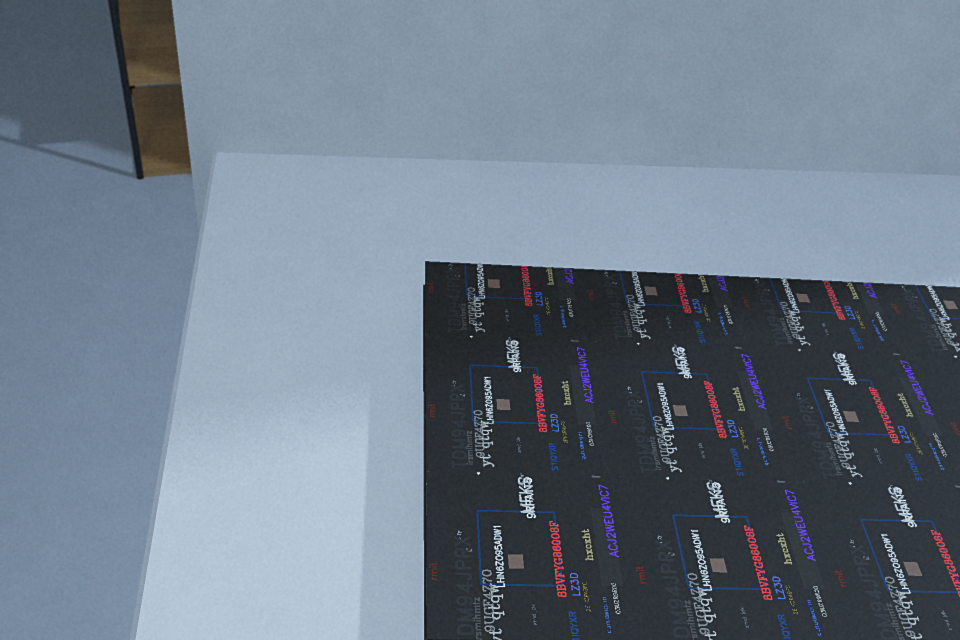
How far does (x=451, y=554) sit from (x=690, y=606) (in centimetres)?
7.1

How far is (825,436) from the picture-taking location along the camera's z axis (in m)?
0.346

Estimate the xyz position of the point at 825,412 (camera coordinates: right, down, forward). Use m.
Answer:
(0.121, 0.032, 0.354)

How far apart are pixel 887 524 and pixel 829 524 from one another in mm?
19

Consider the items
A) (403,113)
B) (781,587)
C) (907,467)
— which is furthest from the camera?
(403,113)

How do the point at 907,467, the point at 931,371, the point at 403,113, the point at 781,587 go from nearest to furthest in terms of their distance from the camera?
the point at 781,587, the point at 907,467, the point at 931,371, the point at 403,113

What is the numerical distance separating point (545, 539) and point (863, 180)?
28.1 centimetres

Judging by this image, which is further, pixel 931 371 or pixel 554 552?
pixel 931 371

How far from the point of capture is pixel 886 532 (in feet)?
1.045

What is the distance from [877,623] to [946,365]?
0.410ft

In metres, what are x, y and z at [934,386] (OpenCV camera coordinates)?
(0.166, 0.024, 0.369)

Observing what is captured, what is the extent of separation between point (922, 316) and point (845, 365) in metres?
0.050

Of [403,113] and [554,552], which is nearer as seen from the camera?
[554,552]

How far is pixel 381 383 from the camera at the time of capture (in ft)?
1.184

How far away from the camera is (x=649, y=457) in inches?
13.03

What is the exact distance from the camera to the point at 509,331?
36.8cm

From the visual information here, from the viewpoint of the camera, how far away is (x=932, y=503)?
12.95 inches

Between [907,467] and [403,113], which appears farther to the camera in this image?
[403,113]

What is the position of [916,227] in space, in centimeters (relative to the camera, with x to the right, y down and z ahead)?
(20.1, -4.3, 46.4)

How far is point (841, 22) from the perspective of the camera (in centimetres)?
43.4

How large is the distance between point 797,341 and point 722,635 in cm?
13.4

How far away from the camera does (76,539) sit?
3.585 feet

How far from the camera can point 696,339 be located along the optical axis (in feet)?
1.229
